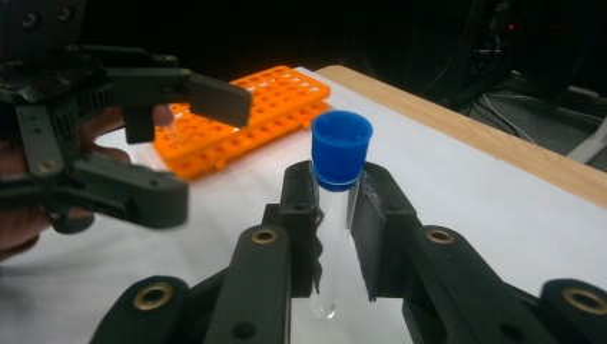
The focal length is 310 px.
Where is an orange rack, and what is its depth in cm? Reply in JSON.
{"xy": [196, 145], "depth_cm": 34.9}
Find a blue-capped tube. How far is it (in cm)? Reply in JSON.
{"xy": [342, 129], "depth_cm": 7.1}
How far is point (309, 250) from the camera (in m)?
0.08
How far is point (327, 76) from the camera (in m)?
0.62
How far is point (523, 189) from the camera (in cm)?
33.3
